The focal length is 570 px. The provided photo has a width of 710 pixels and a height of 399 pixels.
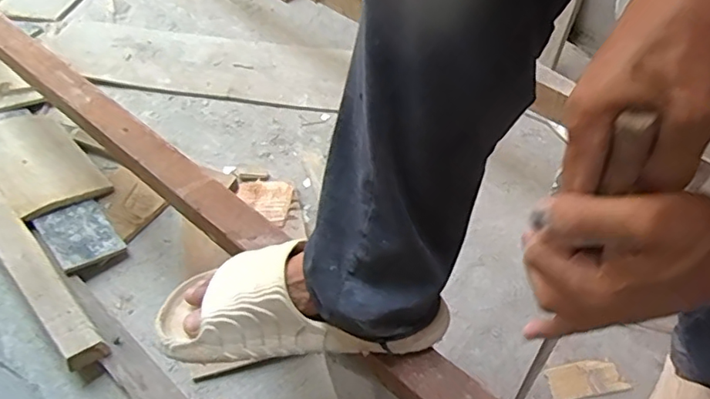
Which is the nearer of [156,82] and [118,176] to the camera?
[118,176]

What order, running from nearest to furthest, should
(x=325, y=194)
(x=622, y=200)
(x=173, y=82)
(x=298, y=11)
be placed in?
1. (x=622, y=200)
2. (x=325, y=194)
3. (x=173, y=82)
4. (x=298, y=11)

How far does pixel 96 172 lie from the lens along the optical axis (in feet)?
3.75

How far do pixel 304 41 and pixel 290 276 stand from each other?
95.3cm

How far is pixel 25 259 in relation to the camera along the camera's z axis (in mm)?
943

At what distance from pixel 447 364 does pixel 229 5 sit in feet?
4.10

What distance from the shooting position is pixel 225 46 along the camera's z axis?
1388 mm

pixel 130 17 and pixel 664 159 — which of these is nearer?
pixel 664 159

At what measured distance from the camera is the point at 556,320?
1.228 ft

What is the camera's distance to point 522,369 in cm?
83.2

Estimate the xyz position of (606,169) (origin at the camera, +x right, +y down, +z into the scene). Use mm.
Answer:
(140, -17, 306)

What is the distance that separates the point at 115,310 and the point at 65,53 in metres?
0.75

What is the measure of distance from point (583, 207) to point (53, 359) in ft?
2.90

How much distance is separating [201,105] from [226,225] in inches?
24.99

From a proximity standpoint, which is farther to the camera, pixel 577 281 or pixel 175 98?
pixel 175 98

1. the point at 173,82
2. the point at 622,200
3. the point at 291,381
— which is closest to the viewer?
the point at 622,200

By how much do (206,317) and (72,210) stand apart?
0.63 meters

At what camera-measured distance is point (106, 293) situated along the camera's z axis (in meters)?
0.97

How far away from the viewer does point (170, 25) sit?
1.52 m

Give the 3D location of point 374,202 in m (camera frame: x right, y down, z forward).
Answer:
(0.017, 0.003, 0.489)

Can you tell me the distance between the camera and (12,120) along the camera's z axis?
4.055ft

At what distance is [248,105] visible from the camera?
50.01 inches

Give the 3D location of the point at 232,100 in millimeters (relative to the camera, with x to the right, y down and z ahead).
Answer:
(-265, -215, 1280)
